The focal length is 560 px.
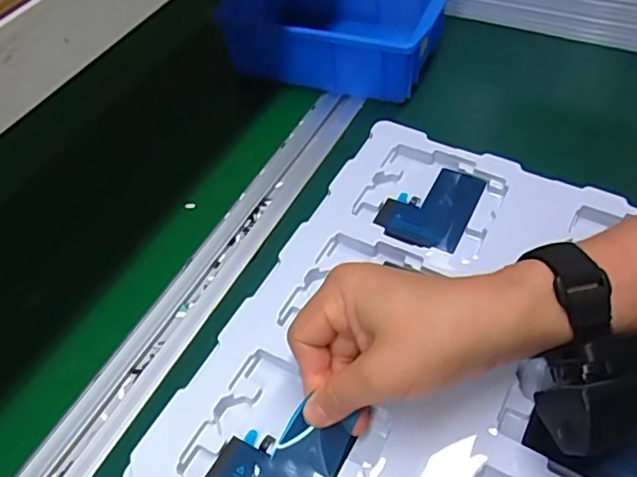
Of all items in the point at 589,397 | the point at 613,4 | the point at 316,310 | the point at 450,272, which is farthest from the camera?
the point at 613,4

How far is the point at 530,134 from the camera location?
2.025ft

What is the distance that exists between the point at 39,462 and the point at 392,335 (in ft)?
0.768

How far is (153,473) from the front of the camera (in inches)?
11.54

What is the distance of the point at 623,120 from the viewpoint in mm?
571

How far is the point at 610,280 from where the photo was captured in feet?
0.887

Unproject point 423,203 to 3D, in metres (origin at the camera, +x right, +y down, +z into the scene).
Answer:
(0.077, -0.026, 0.412)

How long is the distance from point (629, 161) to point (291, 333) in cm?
46.7

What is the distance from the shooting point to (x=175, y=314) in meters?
0.396

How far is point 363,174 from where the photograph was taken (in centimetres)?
42.1

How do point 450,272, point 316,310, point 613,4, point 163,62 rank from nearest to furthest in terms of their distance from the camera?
point 316,310
point 450,272
point 613,4
point 163,62

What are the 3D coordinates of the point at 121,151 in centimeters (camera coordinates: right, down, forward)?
(-27.0, -12.0, 76.7)

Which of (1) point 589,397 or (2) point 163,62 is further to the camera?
(2) point 163,62

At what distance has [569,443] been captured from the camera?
0.842ft

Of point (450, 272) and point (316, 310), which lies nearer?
point (316, 310)

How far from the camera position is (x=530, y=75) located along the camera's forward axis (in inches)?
23.59

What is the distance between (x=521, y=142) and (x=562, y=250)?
1.231 feet

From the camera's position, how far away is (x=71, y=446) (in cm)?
34.1

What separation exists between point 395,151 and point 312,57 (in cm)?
13.2

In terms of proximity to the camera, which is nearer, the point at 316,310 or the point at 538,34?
the point at 316,310

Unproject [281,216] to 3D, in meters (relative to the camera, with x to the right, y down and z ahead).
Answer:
(-0.029, -0.017, 0.439)

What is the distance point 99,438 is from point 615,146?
55.3 centimetres

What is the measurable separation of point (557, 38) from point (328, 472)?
487mm
